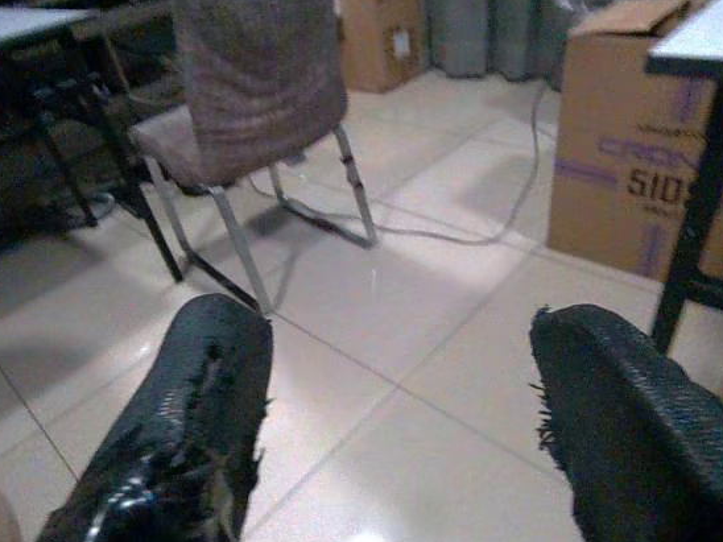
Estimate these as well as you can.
Checking: how far is the spot at (4, 42) from my camera right now (millimeters)? Just the number.
Answer: 981
Checking: how far is the spot at (4, 42) from the spot at (653, 121) (millimeters)? Just the number.
Answer: 1196
Please determine whether the spot at (653, 121) is closer to the camera than the spot at (632, 272). (Y/N)
Answer: Y
Estimate depth: the spot at (17, 439). I need it in millimeters. Just the number.
Answer: 1124
